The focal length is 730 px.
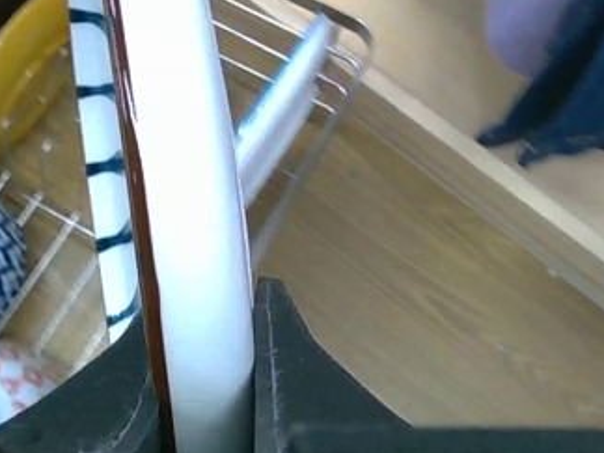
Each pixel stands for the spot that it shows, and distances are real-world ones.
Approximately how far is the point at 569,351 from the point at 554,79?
250 mm

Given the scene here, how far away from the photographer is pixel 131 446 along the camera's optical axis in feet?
0.234

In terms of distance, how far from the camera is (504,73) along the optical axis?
595 mm

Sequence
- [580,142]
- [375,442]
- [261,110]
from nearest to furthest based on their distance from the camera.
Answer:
[375,442], [261,110], [580,142]

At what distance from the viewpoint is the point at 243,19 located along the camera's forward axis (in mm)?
565

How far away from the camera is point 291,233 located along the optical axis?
1.756 ft

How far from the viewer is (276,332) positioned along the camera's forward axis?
113 mm

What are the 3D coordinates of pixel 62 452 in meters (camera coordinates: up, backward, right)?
(-0.021, -0.067, -0.022)

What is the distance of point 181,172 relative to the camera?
0.297 feet

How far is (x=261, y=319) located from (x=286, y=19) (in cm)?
44.1

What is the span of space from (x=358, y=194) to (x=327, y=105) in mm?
78

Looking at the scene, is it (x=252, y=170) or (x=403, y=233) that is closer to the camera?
(x=252, y=170)

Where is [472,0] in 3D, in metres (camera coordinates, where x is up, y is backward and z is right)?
(0.190, -0.618, 0.143)

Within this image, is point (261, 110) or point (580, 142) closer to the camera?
point (261, 110)

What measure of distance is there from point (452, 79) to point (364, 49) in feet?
0.244

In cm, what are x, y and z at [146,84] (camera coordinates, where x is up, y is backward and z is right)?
(1.8, -9.0, -2.0)

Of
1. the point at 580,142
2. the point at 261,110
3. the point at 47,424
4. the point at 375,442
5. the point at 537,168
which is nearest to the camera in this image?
the point at 375,442

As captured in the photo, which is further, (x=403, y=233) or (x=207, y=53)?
(x=403, y=233)

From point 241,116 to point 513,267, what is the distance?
0.759ft

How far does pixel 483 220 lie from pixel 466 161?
0.061m

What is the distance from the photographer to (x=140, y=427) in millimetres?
78

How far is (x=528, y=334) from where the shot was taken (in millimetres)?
524

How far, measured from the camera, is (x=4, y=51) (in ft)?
1.318
